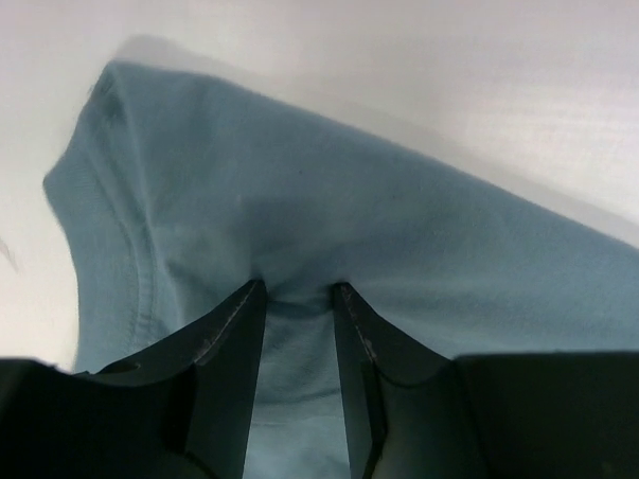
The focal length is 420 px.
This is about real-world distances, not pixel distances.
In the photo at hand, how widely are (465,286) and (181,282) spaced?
0.104 metres

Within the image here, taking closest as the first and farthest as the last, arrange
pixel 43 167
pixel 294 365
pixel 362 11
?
pixel 362 11
pixel 43 167
pixel 294 365

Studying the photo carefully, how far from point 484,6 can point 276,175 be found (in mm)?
79

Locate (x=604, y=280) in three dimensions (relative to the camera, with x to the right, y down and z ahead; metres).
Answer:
(0.103, 0.015, 0.148)

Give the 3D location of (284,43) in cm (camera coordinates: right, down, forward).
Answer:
(-1.0, -5.8, 12.4)

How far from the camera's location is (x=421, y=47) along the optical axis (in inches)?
4.84

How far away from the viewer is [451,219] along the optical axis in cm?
14.3

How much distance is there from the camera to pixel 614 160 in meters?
0.133

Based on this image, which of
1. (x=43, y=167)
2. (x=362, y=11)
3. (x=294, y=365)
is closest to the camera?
(x=362, y=11)

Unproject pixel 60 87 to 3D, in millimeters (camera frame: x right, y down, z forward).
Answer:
(-82, -48, 130)

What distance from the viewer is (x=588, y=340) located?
0.517 ft

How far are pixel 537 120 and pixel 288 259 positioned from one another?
0.093 metres

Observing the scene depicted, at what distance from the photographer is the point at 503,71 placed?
12.5 centimetres

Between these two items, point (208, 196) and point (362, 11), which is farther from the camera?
point (208, 196)

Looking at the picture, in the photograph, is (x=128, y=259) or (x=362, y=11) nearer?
(x=362, y=11)

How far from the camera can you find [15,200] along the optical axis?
5.69 inches

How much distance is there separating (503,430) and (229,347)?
6.8cm

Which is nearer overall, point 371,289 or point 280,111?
point 280,111

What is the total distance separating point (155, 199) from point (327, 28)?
3.14 inches

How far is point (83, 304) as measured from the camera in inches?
6.39

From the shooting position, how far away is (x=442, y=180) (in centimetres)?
13.8

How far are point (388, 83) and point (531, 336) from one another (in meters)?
0.108

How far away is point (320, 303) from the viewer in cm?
15.9
